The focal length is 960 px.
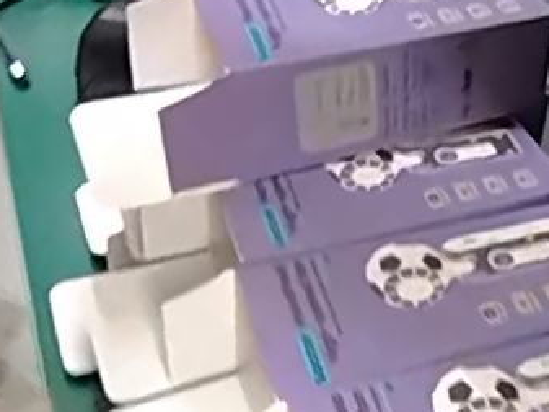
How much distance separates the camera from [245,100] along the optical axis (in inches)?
19.75

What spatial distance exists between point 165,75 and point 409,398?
0.23 meters

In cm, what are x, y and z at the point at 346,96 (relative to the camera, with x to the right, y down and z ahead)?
(3.9, -5.9, 51.3)

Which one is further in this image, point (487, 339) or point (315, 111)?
point (315, 111)

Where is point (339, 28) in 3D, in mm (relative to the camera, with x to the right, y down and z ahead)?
(35, -97, 516)

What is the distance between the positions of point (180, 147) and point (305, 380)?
0.14 meters

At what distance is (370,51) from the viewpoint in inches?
20.05

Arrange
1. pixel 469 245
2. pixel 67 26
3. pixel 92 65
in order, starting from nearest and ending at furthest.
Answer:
pixel 469 245 → pixel 92 65 → pixel 67 26

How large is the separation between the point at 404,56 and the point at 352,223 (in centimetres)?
9.6

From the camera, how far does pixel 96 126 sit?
54.1 cm

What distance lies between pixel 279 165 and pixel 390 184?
62 mm

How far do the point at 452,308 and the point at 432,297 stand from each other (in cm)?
1.2

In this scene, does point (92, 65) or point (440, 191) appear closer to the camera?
point (440, 191)

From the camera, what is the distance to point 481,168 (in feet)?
1.75

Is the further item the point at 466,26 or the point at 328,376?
the point at 466,26

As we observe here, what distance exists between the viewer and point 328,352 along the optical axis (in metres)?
0.46

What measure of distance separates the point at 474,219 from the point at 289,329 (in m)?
0.12

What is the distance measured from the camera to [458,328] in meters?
0.46

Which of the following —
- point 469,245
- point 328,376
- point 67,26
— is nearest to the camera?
point 328,376

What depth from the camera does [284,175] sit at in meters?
0.52

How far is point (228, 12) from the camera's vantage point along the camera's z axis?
546mm

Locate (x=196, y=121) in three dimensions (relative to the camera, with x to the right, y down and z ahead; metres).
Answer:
(-0.040, -0.044, 0.498)

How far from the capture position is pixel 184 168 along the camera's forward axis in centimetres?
50.8
